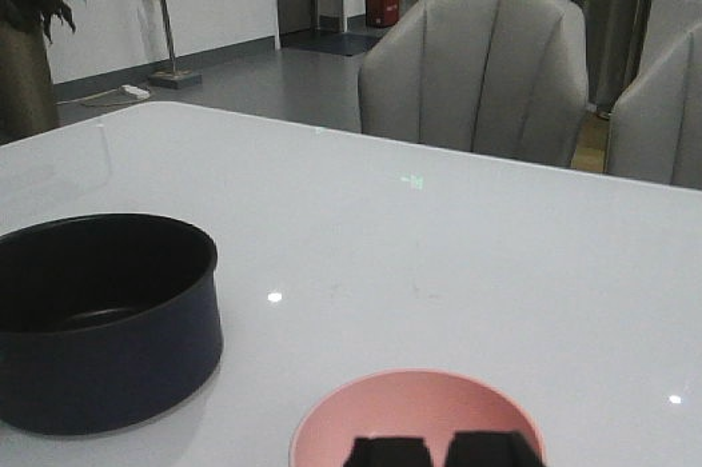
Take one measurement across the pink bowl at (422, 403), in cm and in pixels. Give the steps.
Physical size ~ 13.2 cm
Edge pixels: (289, 460), (510, 401)
Size in pixels = sqrt((510 - 289)**2 + (460 - 401)**2) = 229 px
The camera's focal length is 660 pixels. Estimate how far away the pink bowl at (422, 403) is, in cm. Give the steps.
Distance from the camera = focal length * physical size / size in pixels = 660 * 13.2 / 229 = 38.0 cm
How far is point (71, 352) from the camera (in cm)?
38.6
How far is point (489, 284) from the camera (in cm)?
61.7
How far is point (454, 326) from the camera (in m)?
0.55
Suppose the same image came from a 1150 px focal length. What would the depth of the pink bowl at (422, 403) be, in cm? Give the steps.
Distance from the camera = focal length * physical size / size in pixels = 1150 * 13.2 / 229 = 66.3 cm
